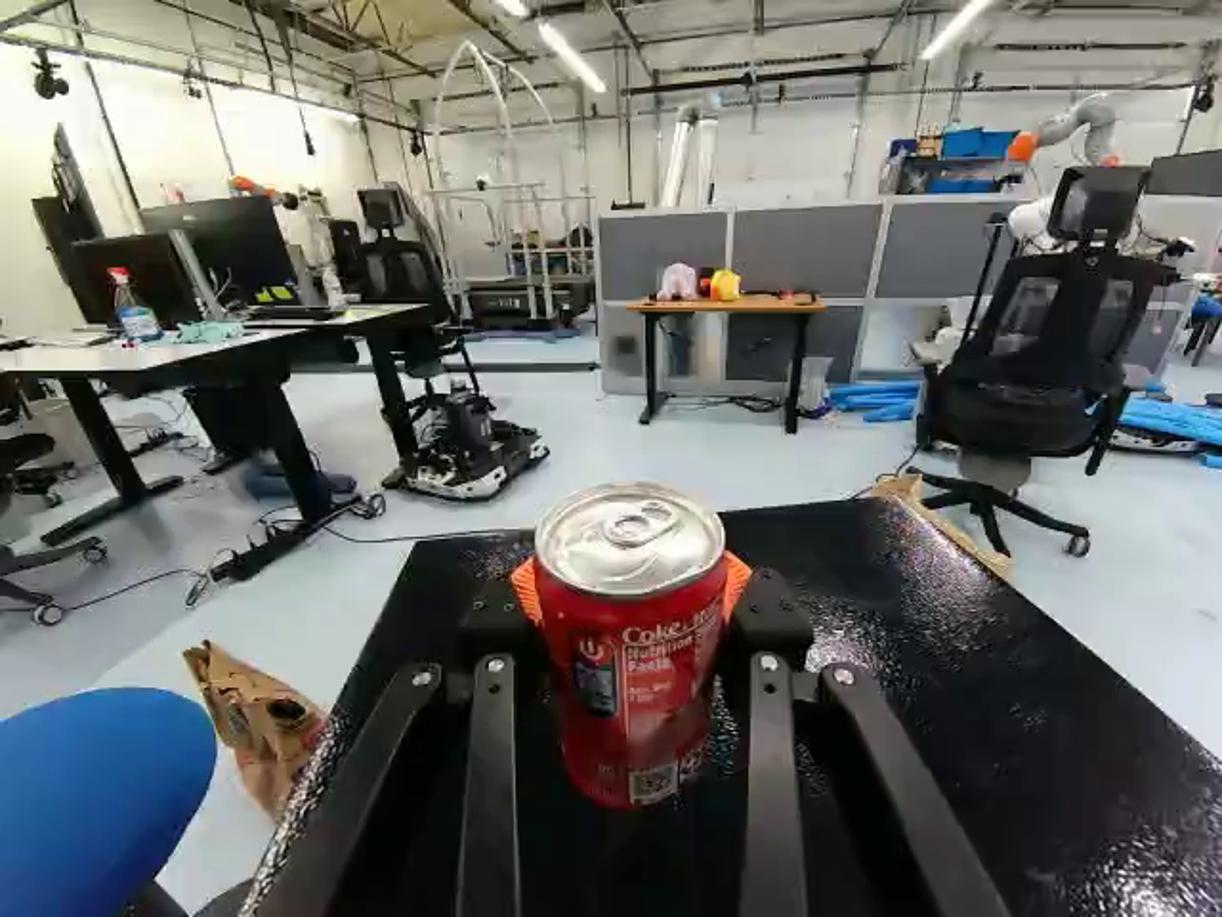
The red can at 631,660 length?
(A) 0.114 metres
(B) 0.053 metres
A

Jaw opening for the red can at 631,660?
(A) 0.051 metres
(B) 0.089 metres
A

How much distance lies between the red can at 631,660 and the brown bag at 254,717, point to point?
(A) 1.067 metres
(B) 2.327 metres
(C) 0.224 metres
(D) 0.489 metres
A

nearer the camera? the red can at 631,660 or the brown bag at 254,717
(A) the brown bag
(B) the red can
B

